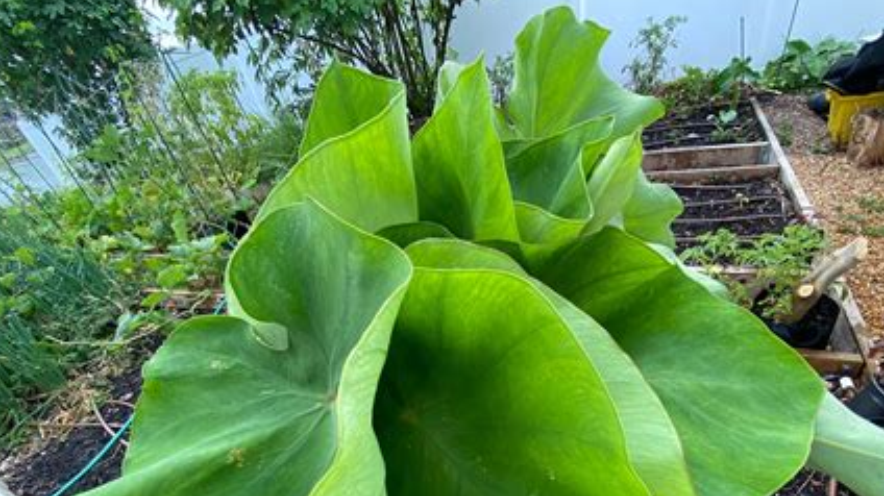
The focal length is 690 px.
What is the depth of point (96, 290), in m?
2.137
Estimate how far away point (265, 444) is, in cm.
59.2
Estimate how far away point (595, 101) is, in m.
0.793
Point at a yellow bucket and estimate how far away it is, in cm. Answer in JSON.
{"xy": [864, 103], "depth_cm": 284.3}
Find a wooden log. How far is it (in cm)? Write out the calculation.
Position in the image: (824, 278)
Endpoints: (784, 317), (866, 238)
Span in the image = sqrt((866 - 784)**2 + (317 - 238)**2) = 114 px
True span ~ 27.0 cm
Distance from the camera = focal length * true span / span in the image = 690 * 27.0 / 114 = 163.4 cm
